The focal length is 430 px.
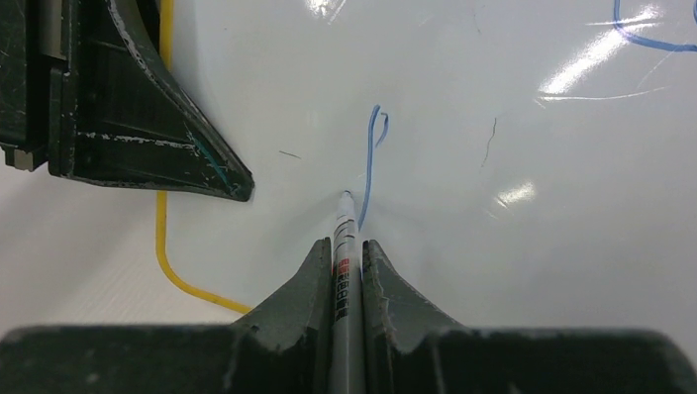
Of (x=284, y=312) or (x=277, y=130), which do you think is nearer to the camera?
(x=284, y=312)

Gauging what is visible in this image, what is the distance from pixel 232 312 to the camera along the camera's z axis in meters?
0.28

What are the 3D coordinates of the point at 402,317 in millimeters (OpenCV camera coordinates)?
(10, 23, 81)

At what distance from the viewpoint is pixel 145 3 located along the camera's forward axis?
197 mm

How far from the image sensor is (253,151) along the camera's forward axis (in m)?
0.22

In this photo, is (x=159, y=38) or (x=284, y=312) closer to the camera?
(x=284, y=312)

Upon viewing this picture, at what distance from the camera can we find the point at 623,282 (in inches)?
7.86

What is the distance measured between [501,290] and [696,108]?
114 mm

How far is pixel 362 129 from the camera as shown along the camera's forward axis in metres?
0.20

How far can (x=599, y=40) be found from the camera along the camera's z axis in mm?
166

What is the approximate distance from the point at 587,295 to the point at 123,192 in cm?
31.0

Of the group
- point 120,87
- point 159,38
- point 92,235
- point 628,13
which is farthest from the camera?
point 92,235

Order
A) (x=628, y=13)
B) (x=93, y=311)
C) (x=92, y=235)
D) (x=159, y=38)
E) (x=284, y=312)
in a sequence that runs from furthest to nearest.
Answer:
(x=92, y=235) → (x=93, y=311) → (x=159, y=38) → (x=628, y=13) → (x=284, y=312)

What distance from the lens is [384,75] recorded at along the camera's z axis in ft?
0.63

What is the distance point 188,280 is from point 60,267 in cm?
10.2

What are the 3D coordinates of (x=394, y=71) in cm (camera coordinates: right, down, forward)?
(2.0, -5.6, 19.0)

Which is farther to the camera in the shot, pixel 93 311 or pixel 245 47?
pixel 93 311

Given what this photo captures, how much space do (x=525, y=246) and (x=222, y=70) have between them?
0.17 m

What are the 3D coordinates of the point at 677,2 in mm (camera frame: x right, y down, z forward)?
(121, -72, 155)

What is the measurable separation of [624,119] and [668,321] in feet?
0.34

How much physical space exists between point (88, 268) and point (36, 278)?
0.113 feet

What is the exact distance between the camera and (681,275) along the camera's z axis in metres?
0.19

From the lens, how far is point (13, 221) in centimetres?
30.9
